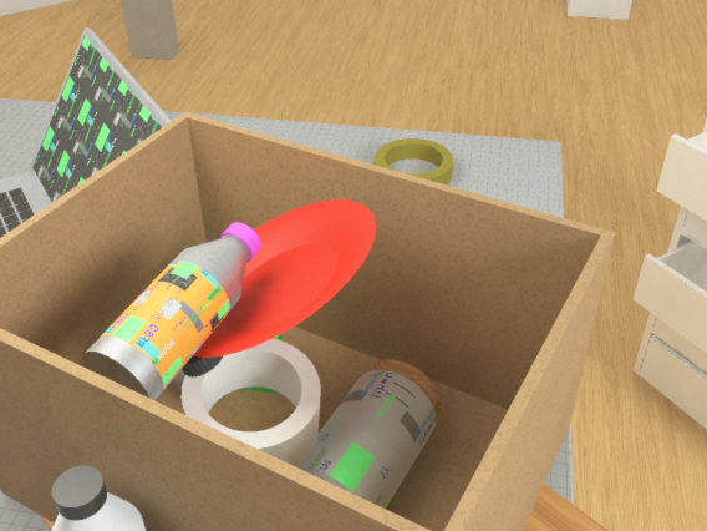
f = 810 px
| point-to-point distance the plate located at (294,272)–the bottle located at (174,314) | 12.0 cm |
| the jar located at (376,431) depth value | 64.1 cm |
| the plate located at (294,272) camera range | 64.6 cm |
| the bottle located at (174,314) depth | 55.7 cm |
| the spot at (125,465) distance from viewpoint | 53.2 cm |
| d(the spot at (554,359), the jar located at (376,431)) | 17.8 cm |
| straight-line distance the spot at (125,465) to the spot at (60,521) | 5.3 cm |
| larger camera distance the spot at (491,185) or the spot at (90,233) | the spot at (491,185) |
